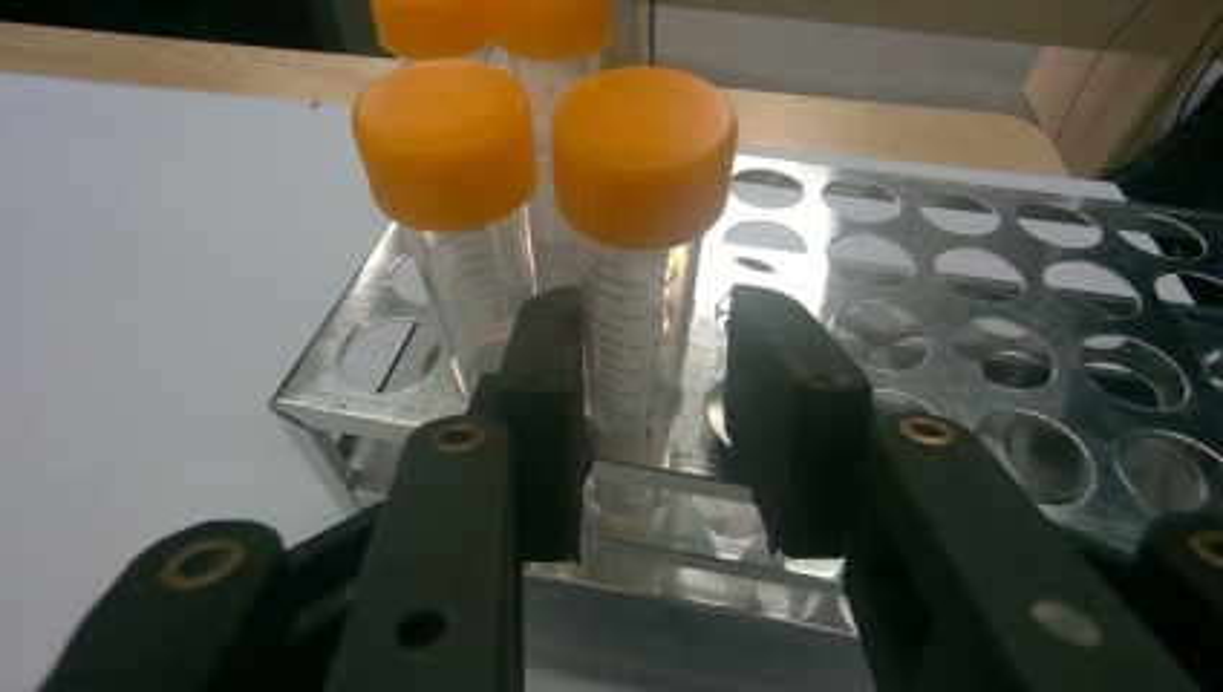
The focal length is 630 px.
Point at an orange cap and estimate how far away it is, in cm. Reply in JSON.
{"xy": [442, 111], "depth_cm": 7.1}
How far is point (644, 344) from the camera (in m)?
0.079
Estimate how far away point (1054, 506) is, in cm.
9.2
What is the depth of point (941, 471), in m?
0.065
